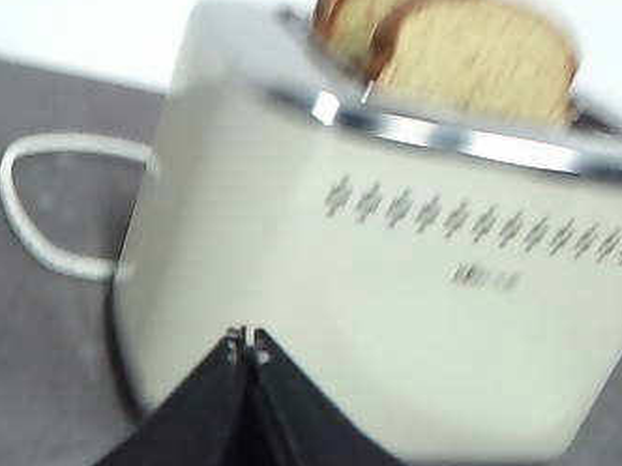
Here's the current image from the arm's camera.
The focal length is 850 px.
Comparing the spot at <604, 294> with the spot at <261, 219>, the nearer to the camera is the spot at <261, 219>.
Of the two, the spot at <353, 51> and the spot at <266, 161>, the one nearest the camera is the spot at <266, 161>.
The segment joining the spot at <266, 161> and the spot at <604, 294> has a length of 17 centimetres.
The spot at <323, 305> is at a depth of 36 centimetres.
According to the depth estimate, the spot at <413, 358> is 38 centimetres from the camera.
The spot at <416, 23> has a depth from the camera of 36 centimetres.
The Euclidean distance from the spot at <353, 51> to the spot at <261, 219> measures 11 centimetres.
